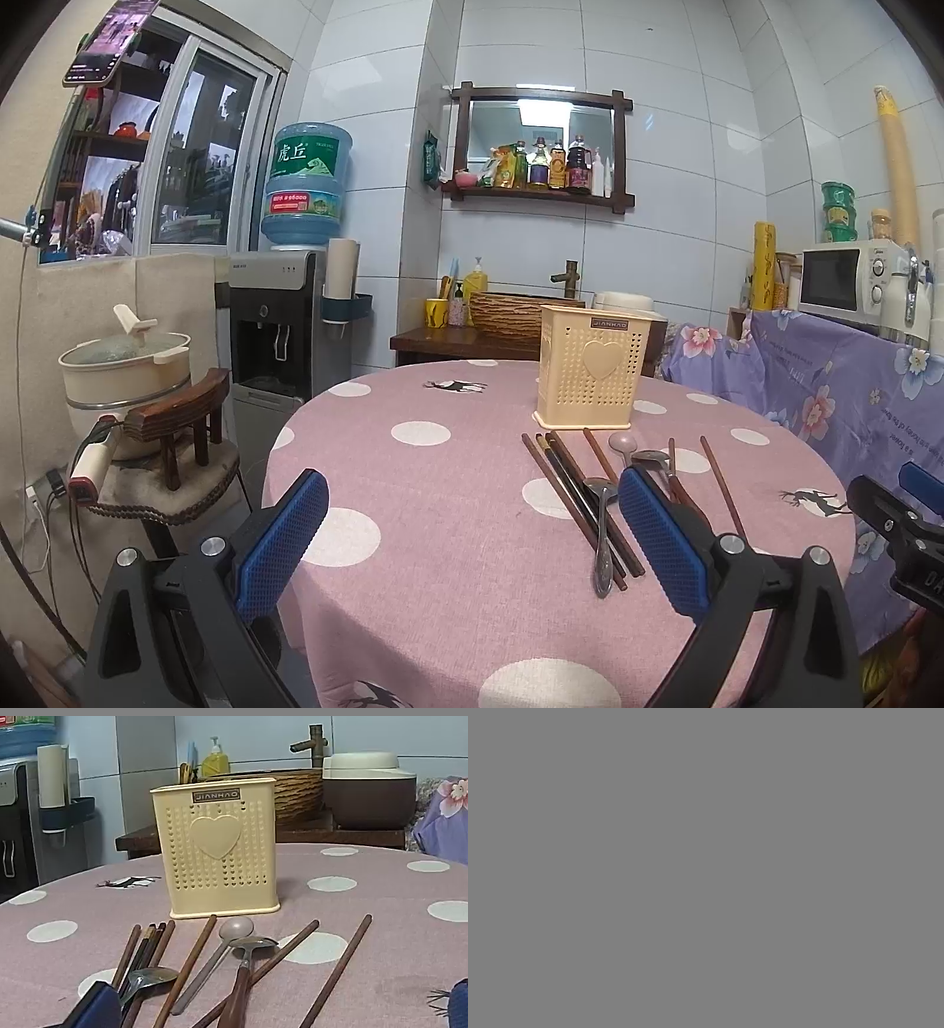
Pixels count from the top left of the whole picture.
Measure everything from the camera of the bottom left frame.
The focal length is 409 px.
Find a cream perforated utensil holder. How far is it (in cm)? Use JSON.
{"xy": [222, 853], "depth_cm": 46.3}
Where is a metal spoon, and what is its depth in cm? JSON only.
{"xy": [148, 980], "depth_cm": 31.2}
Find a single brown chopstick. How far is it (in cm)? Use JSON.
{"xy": [326, 989], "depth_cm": 31.1}
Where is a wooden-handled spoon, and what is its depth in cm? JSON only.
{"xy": [239, 996], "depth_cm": 29.1}
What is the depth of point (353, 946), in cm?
37.9
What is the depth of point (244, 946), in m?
0.36
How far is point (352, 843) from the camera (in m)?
0.98
